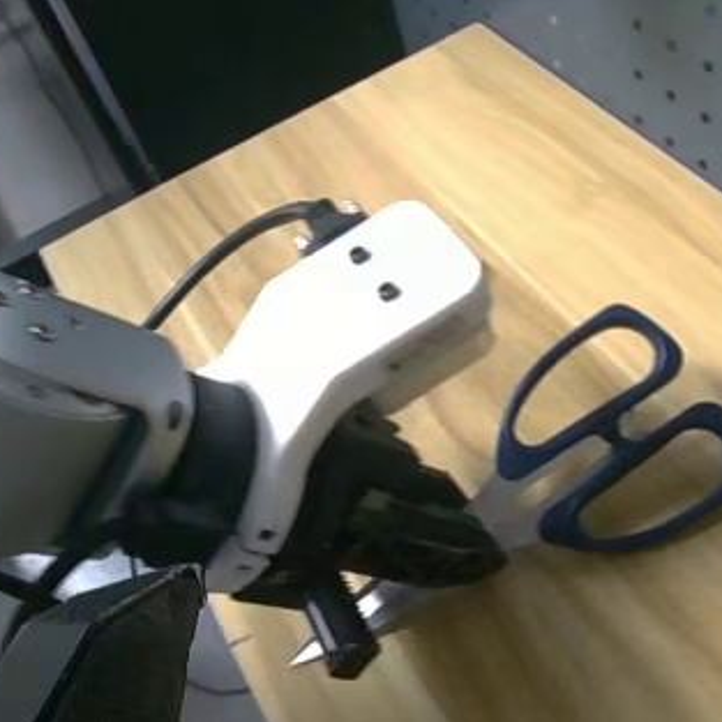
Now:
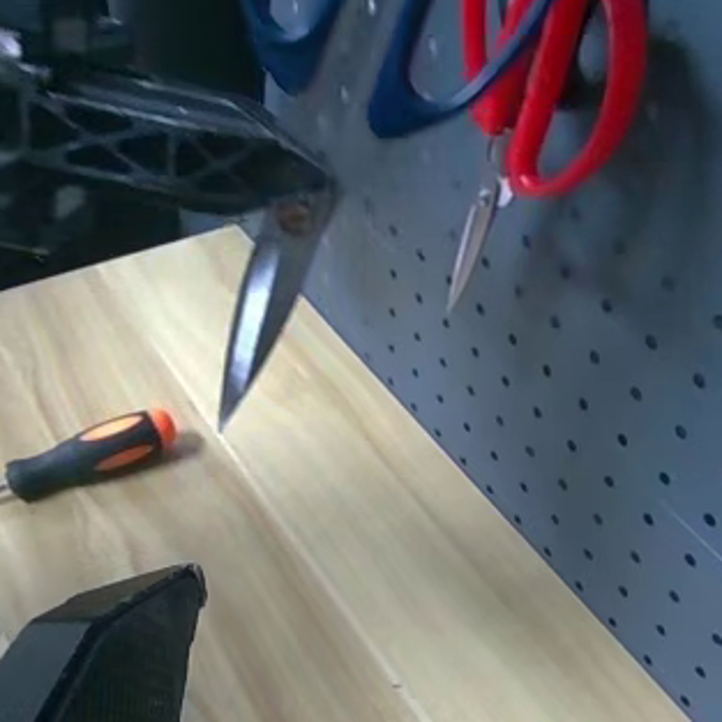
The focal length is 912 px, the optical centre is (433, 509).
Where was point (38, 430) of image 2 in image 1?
hidden
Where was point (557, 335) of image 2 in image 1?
out of view
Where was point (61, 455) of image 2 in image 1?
hidden
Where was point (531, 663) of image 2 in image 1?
out of view
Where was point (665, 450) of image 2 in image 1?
out of view
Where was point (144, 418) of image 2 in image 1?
hidden
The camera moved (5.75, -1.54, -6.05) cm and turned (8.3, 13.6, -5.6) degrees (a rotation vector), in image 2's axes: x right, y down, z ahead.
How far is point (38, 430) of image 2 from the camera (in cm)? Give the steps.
Same point in image 1: hidden, so can't triangulate
Depth by eye ~ 50.0 cm
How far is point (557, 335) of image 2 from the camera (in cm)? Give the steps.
Same point in image 1: out of view, so can't triangulate
Depth by eye ~ 37.4 cm
